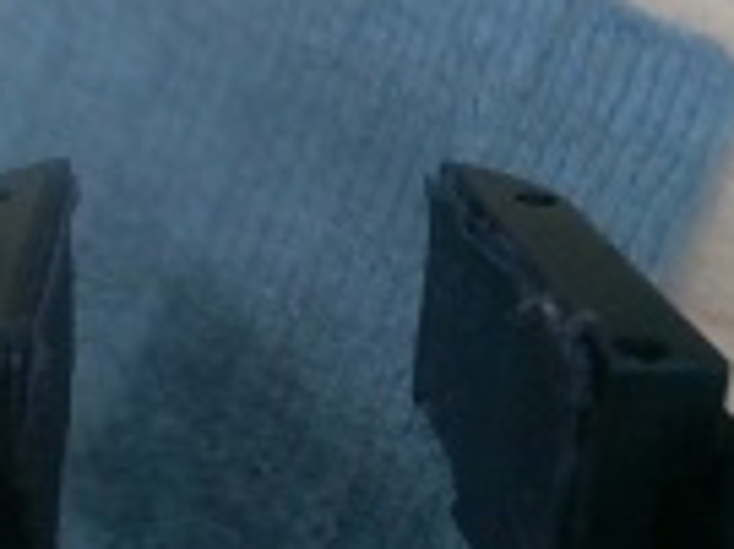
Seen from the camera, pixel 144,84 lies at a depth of 5 inches.
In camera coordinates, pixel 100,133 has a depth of 5 inches.
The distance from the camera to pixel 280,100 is 5 inches.
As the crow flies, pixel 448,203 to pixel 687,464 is 1 inch.
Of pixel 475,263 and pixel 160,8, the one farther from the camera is pixel 160,8.
